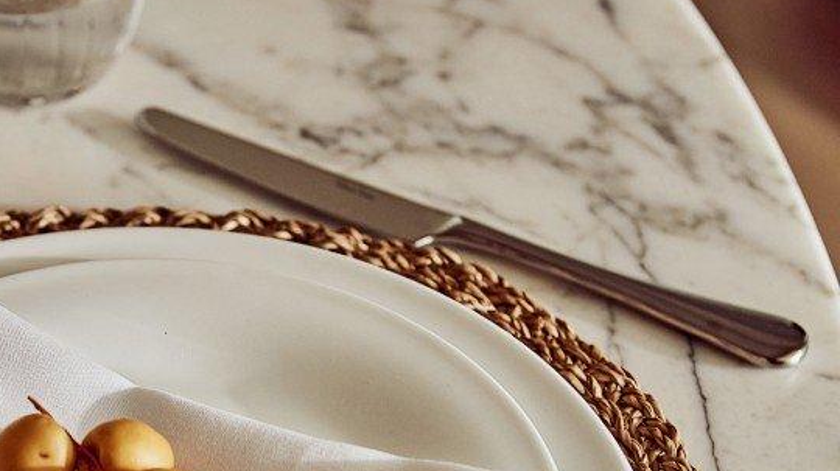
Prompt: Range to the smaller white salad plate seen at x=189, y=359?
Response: Around 0.708 m.

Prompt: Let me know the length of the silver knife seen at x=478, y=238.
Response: Around 0.239 m.

